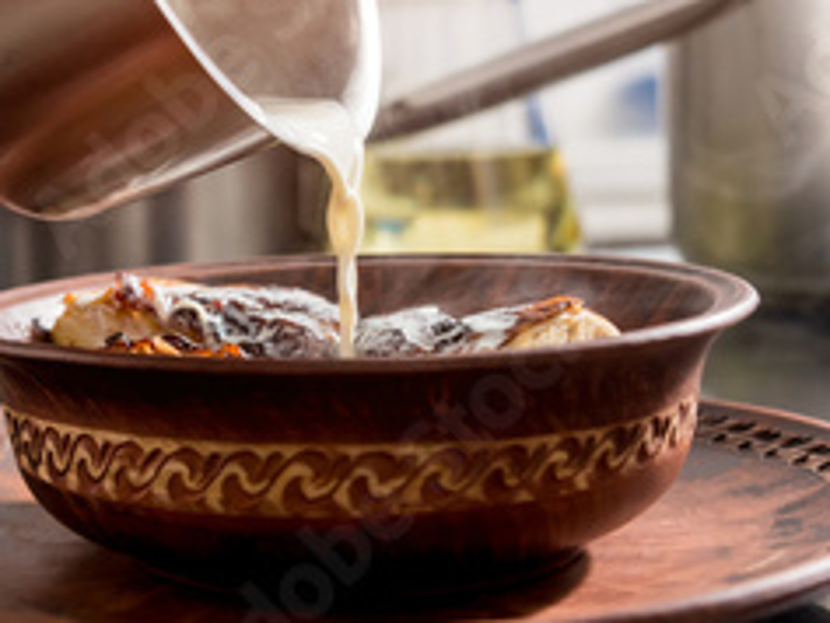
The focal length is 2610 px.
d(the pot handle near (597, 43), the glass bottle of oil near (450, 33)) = 0.139 m
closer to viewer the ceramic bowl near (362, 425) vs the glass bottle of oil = the ceramic bowl
